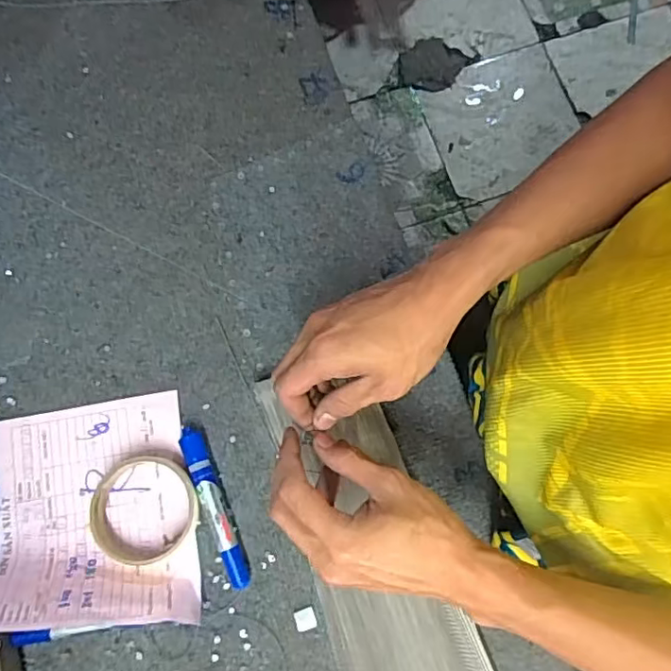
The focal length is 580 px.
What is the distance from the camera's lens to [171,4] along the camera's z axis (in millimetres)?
597

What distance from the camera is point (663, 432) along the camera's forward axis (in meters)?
0.273

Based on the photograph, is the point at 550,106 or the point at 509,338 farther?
the point at 550,106

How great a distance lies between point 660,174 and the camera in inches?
13.94

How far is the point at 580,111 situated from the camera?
1.638 meters

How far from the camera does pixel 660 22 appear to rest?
5.662 ft

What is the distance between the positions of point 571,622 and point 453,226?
4.294 feet

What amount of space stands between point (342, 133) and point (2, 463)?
43.4cm

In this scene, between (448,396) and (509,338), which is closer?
(509,338)

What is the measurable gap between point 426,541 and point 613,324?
0.551 feet

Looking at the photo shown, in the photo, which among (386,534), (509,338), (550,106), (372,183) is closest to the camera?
(386,534)

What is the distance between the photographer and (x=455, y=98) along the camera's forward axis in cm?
164.2

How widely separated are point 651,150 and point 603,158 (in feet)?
0.093

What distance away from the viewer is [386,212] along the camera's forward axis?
21.94 inches

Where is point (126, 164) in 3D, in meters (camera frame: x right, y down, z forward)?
(-0.203, -0.165, 0.559)

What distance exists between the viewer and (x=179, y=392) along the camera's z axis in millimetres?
514

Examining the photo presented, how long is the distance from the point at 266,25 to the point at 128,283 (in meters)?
0.304

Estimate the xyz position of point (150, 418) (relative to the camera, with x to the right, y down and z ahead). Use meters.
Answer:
(-0.162, 0.073, 0.508)

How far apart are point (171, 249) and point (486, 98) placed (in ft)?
4.521

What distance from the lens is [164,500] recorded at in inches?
19.40

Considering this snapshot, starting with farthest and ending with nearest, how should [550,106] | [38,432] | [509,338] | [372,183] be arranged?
[550,106], [372,183], [38,432], [509,338]

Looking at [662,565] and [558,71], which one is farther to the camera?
[558,71]

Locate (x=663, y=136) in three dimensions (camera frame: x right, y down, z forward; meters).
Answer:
(0.199, -0.121, 0.350)
